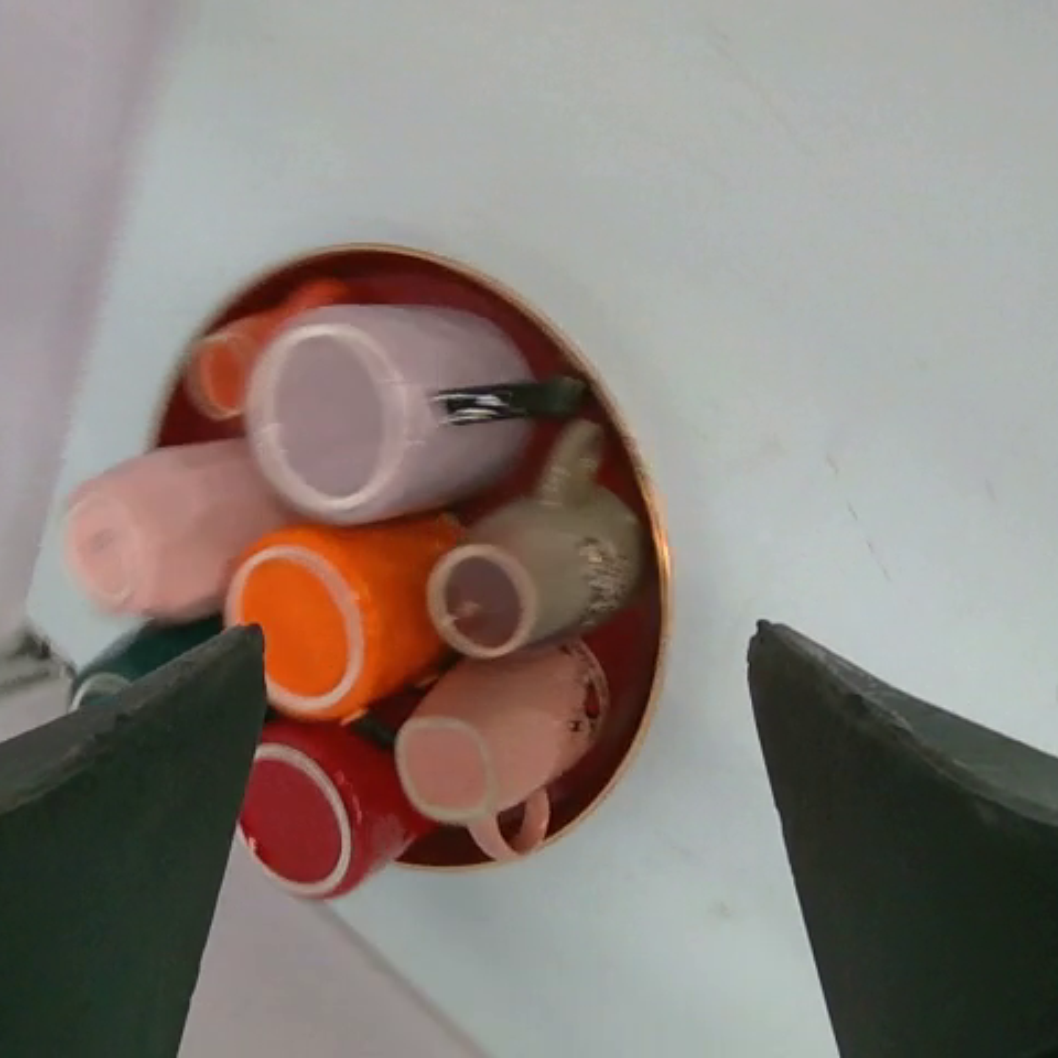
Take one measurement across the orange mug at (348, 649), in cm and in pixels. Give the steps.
Physical span ≈ 7.9 cm
Edge pixels: (338, 527), (354, 718)
Span in the image = √((354 - 338)² + (718 - 527)²) = 192 px
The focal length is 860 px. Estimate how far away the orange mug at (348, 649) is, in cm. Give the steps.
Depth = focal length · physical span / span in the image = 860 · 7.9 / 192 = 35.4 cm
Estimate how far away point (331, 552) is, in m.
0.34
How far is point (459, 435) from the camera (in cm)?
32.3
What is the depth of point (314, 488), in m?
0.33
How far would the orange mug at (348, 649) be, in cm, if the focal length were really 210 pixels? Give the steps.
Depth = focal length · physical span / span in the image = 210 · 7.9 / 192 = 8.6 cm
